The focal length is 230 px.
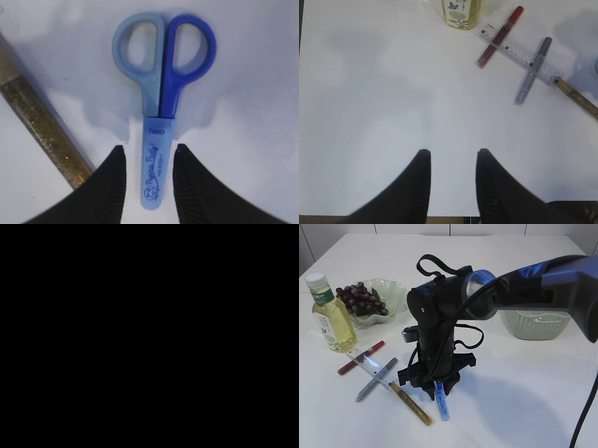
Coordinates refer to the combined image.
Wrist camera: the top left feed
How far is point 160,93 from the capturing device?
0.123m

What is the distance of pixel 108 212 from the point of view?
0.244 feet

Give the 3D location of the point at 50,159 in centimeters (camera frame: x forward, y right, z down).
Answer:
(13.3, -5.8, 3.3)

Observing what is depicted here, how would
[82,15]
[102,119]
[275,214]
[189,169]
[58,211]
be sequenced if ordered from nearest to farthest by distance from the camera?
1. [58,211]
2. [189,169]
3. [82,15]
4. [102,119]
5. [275,214]

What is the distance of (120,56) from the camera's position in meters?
0.117

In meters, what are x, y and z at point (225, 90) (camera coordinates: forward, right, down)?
(0.127, 0.042, -0.007)

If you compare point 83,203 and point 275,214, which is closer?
point 83,203

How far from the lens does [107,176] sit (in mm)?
86

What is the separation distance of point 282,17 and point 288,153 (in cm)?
8.0

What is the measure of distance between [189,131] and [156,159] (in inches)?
1.01

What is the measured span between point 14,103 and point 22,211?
0.091 metres

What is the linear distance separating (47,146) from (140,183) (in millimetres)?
62

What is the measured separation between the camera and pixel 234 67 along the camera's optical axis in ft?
0.402

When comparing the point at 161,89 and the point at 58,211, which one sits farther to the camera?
the point at 161,89

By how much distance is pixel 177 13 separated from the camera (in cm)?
11.4

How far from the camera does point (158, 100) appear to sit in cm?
12.2

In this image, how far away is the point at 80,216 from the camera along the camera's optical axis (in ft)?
0.204
